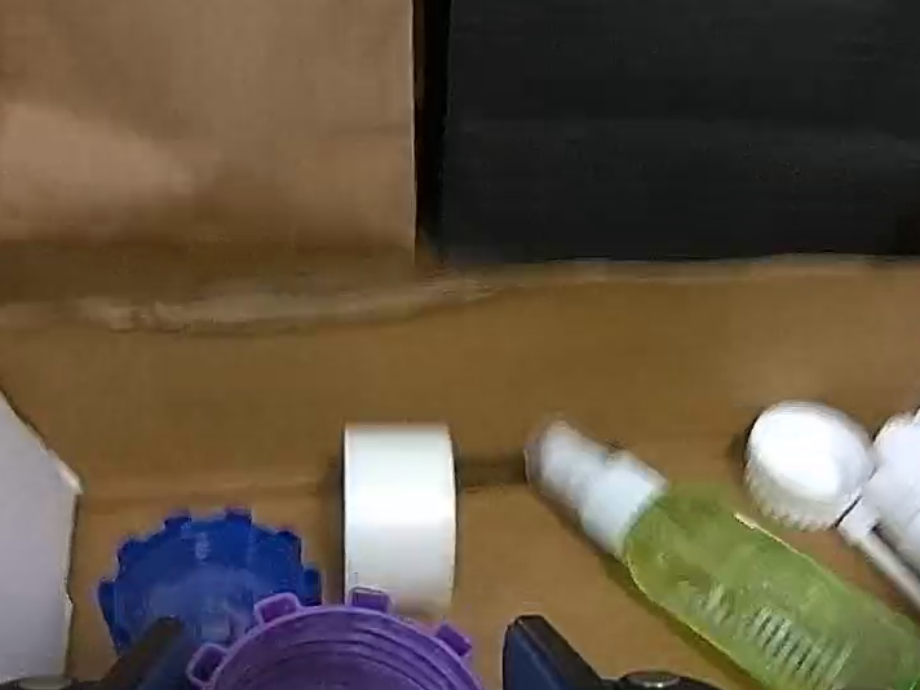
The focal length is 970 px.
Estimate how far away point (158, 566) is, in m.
0.236
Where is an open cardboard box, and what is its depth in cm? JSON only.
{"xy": [230, 381], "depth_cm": 25.7}
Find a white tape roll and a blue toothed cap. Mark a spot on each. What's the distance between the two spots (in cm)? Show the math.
White tape roll: at (401, 517), depth ≈ 22.3 cm
Blue toothed cap: at (204, 575), depth ≈ 23.4 cm
Difference across the image ≈ 5.0 cm
Depth difference = 23.4 - 22.3 = 1.1 cm
Total distance = √(difference across the image² + depth difference²) = √(5.0² + 1.1²) = 5.1 cm
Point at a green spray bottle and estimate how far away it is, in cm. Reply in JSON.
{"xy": [760, 588], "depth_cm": 22.7}
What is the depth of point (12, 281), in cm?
38.1
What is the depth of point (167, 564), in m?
0.236
